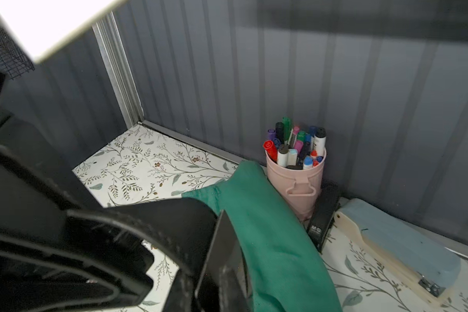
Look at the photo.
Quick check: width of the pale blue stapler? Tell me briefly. The pale blue stapler: about 6.4cm.
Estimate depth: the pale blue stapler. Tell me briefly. It's roughly 32.0cm from the lens.
